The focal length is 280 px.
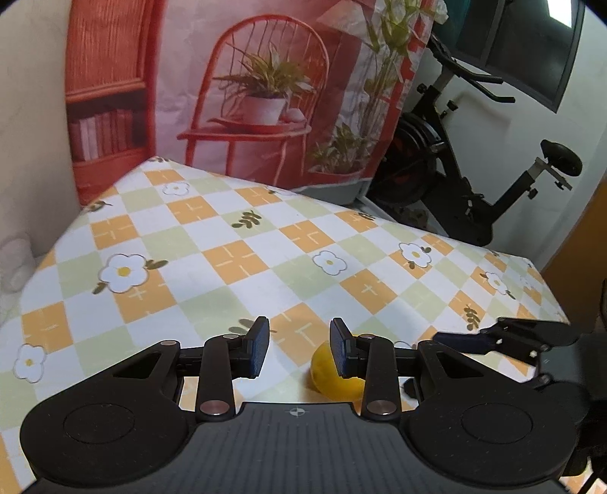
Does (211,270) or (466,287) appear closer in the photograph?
(211,270)

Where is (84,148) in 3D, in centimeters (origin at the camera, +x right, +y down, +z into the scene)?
(-47.5, -24.1, 46.3)

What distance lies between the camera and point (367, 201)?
4.548 feet

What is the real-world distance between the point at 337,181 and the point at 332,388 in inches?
42.27

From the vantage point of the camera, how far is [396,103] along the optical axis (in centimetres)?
104.7

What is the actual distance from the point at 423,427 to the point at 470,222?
1.275m

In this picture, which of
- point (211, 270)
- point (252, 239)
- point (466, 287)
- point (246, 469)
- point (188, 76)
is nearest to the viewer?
point (246, 469)

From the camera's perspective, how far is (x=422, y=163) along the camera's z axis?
119.5 cm

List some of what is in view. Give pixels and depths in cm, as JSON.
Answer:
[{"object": "lemon", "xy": [326, 382], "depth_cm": 19.2}, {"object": "exercise bike", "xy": [468, 212], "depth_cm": 105.3}, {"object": "red chair", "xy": [266, 95], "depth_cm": 69.7}]

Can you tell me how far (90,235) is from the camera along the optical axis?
274 mm

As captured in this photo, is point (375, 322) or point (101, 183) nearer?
point (375, 322)

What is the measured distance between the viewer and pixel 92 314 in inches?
8.21

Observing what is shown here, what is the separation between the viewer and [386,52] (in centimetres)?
81.9

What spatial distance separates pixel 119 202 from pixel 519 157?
1.552 meters

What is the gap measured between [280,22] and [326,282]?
67.8 centimetres

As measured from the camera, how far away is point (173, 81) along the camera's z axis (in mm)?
512

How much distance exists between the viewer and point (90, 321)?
0.203m

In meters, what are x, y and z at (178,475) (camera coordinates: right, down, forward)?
(-0.022, 0.041, 0.038)
